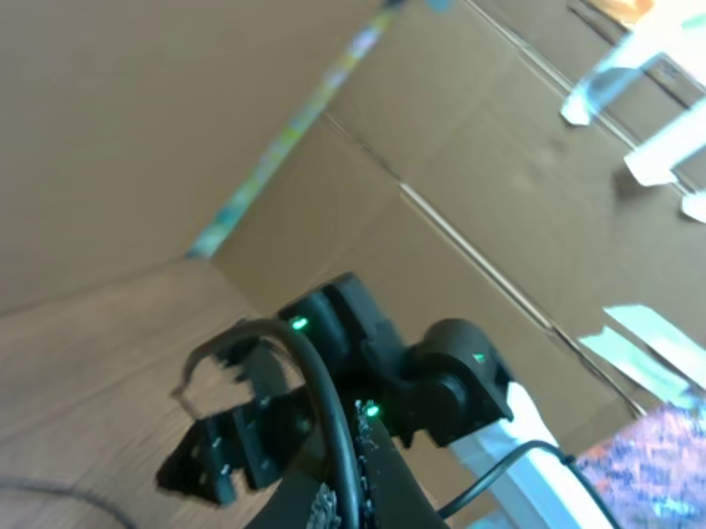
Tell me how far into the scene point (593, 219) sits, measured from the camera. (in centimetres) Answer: 79.7 cm.
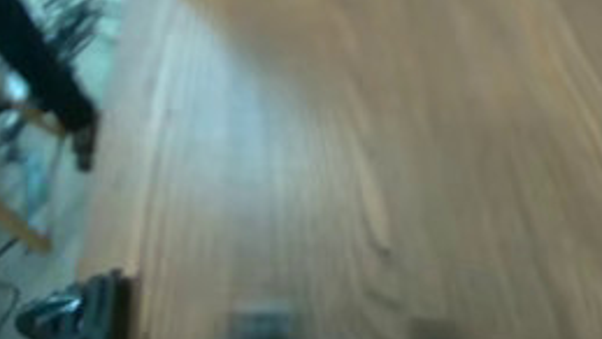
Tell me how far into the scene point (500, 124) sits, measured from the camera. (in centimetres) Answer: 49.7 cm.
